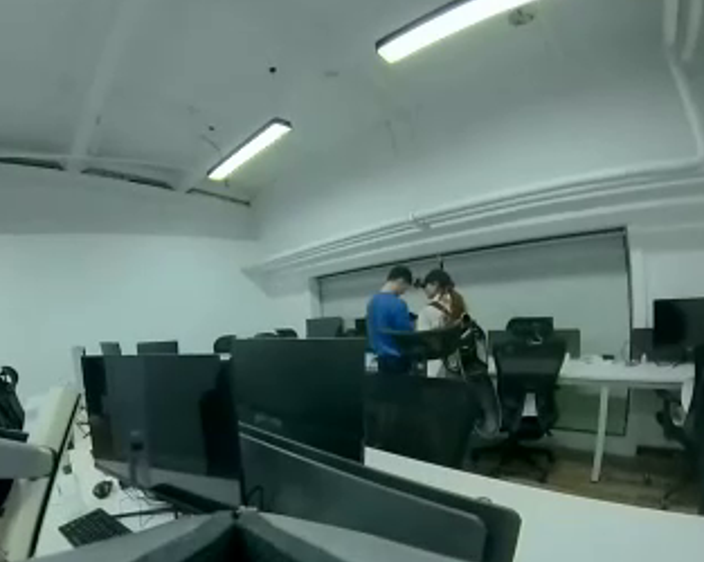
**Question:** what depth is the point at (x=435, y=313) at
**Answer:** 256.6 centimeters

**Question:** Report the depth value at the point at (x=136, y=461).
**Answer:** 66.3 centimeters

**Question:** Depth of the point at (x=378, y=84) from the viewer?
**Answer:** 321.1 centimeters

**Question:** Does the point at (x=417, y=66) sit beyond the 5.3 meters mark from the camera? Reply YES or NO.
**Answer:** NO

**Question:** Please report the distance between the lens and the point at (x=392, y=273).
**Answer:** 302.8 centimeters

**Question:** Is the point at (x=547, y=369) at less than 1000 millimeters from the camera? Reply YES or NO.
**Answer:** NO

